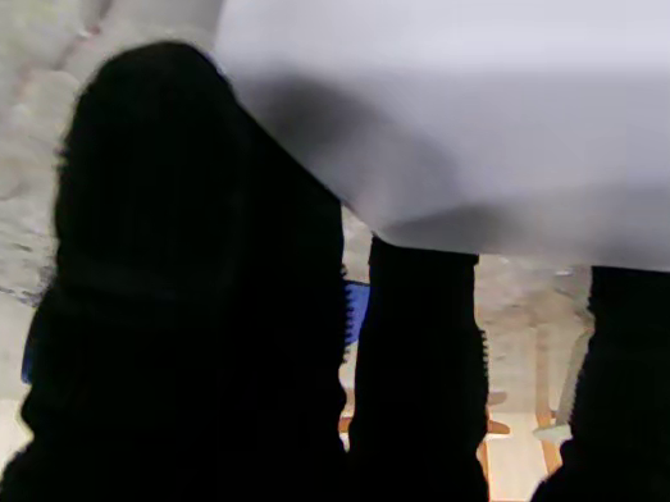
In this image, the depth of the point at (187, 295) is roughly 2.7 in.
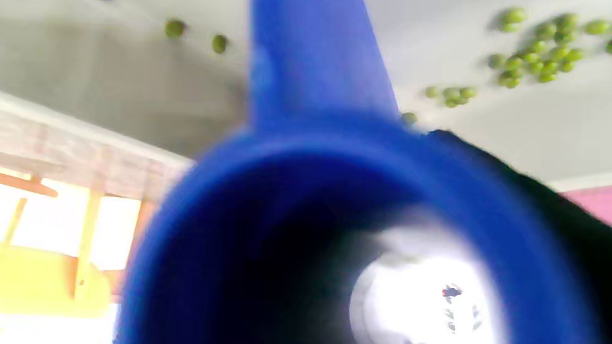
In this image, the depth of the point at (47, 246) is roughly 11.1 in.
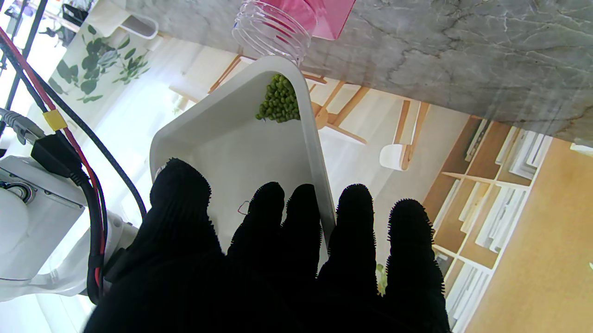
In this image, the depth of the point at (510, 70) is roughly 10.8 in.
